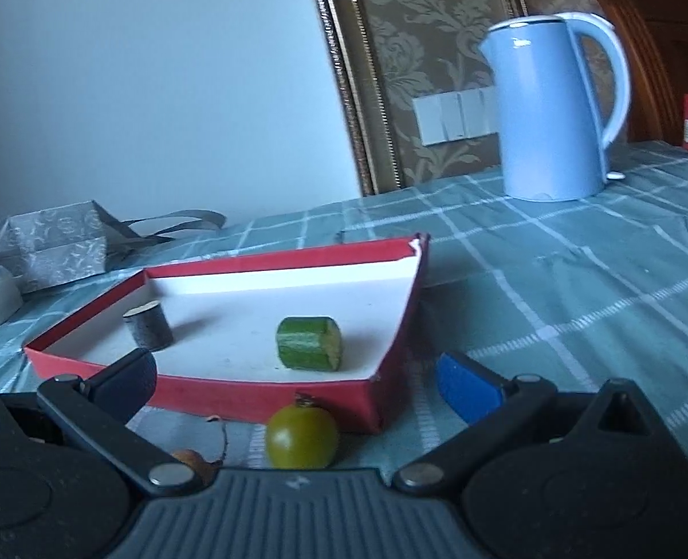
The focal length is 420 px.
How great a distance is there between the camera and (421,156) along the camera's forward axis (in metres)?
0.765

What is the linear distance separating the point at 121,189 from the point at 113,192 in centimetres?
2.3

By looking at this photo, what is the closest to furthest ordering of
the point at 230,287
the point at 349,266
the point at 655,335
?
the point at 655,335, the point at 349,266, the point at 230,287

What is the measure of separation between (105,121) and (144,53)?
171mm

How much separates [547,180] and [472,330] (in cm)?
30.7

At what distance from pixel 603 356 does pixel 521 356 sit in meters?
0.052

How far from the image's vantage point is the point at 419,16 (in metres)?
0.674

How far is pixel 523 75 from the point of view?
457mm

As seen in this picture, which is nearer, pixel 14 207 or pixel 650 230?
pixel 650 230

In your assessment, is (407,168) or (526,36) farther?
(407,168)

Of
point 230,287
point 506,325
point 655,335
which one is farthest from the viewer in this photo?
point 230,287

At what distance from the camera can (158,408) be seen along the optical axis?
25.7 cm

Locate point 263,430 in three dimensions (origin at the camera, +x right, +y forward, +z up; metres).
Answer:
(-0.044, 0.227, -0.085)

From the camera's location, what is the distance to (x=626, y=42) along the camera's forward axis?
66.3cm

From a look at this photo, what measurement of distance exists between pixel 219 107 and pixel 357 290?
58.5cm

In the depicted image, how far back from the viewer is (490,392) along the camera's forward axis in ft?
0.331

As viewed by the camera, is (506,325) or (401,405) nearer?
(401,405)

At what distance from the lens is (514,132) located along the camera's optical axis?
49.9 centimetres

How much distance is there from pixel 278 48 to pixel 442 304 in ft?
2.097

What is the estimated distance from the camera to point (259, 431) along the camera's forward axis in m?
0.226

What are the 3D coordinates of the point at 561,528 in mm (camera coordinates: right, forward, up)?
(30, 45, -34)

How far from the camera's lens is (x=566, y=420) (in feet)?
0.275

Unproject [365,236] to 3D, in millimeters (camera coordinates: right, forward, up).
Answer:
(25, 509, 51)
